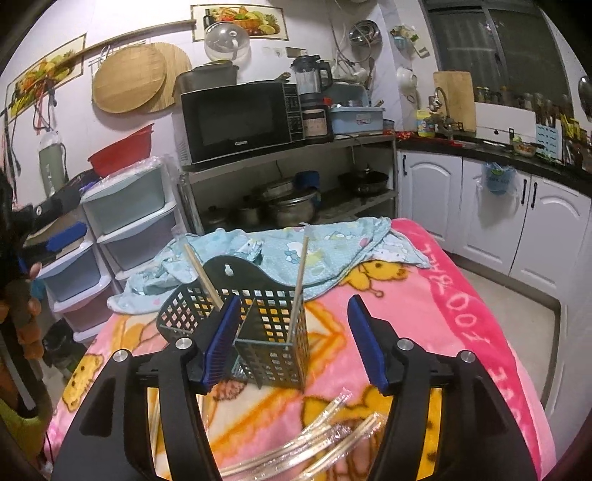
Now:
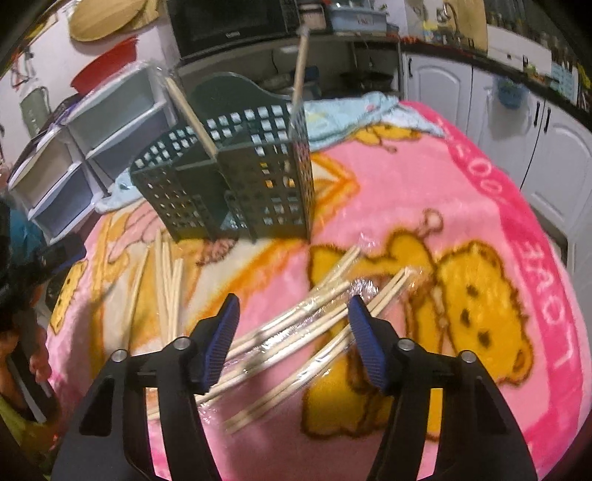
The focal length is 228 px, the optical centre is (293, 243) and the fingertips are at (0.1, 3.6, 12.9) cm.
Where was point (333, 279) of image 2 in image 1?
[319, 424]
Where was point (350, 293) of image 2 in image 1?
[331, 432]
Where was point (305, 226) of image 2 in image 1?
[299, 382]
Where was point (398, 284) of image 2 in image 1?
[368, 425]
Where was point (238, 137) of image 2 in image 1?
[249, 317]
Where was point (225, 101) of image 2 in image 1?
[237, 279]
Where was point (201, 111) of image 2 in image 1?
[215, 280]
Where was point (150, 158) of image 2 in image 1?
[172, 310]
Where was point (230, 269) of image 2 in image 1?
[241, 408]
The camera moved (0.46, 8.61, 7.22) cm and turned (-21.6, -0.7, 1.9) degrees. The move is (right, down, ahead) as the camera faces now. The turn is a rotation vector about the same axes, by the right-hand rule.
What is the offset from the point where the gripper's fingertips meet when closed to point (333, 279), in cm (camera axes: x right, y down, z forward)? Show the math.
Same point in image 1: (319, 424)
Lens distortion: too large to triangulate
Depth ≈ 18.6 cm
Right of the camera ≈ 3.3 cm
Down from the camera ≈ 3.1 cm
From the fingertips = (right, down, depth) − fingertips = (3.3, 3.1, 18.6) − (0.1, 3.6, 12.9) = (3.2, -0.5, 5.7) cm
Is that point where the fingertips would close? no
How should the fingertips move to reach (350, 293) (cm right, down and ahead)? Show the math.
Same point in image 1: (331, 432)
Lens distortion: too large to triangulate
Depth ≈ 17.7 cm
Right of the camera = (x − centre x) × depth ÷ focal length = (350 − 293) × 17.7 ÷ 228 = 4.4 cm
Down from the camera = (y − centre y) × depth ÷ focal length = (293 − 243) × 17.7 ÷ 228 = 3.9 cm
From the fingertips = (right, down, depth) − fingertips = (4.4, 3.9, 17.7) − (0.1, 3.6, 12.9) = (4.3, 0.3, 4.8) cm
Is that point where the fingertips would close? no
